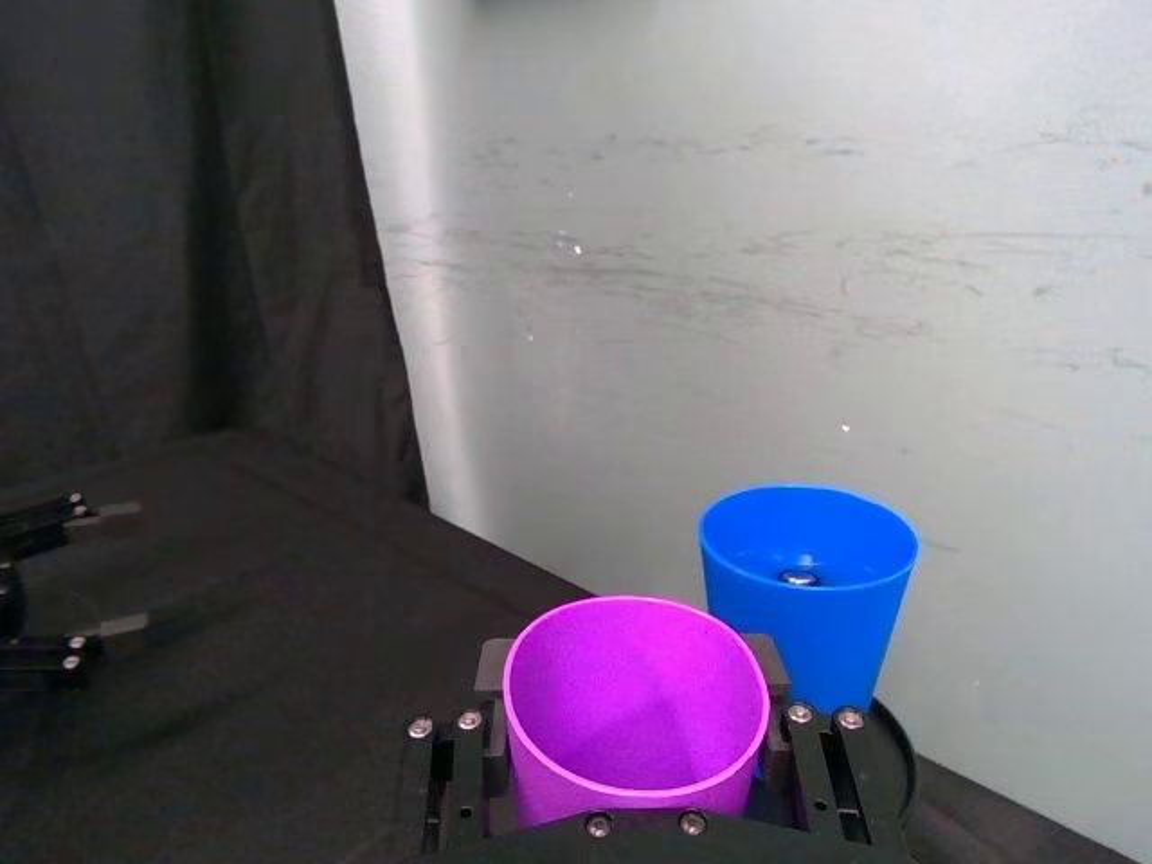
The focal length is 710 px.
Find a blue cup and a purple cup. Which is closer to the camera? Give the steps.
Blue cup: pixel (805, 562), depth ~ 24.2 cm
Purple cup: pixel (634, 693), depth ~ 16.8 cm
Compare the depths: 16.8 < 24.2
Answer: purple cup
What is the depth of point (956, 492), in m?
0.59
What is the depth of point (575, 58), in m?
0.71
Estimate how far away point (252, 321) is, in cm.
84.6
